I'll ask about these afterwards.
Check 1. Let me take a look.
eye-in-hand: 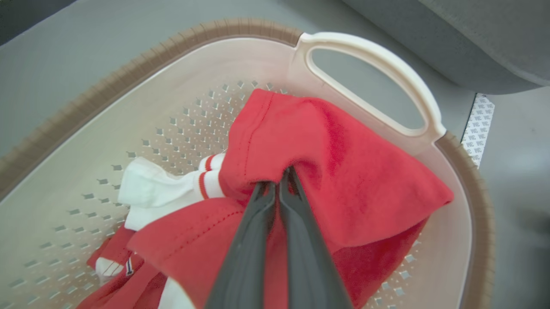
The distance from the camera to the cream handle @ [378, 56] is 112 mm.
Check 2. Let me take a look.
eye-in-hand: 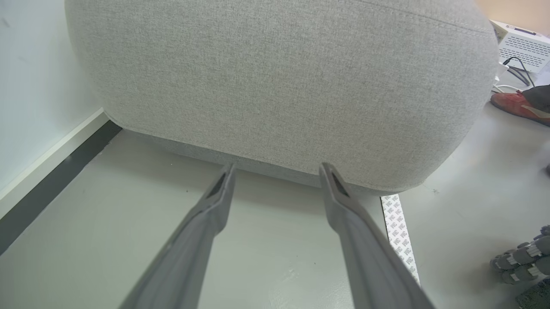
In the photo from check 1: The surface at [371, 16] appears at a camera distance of 285 mm.
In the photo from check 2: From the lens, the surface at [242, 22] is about 205 mm away.
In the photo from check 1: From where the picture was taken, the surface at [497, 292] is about 261 mm away.
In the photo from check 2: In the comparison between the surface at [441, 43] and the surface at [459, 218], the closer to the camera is the surface at [441, 43].
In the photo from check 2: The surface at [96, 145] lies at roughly 404 mm from the camera.
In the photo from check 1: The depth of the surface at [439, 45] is 255 mm.
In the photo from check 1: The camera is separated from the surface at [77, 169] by 122 mm.
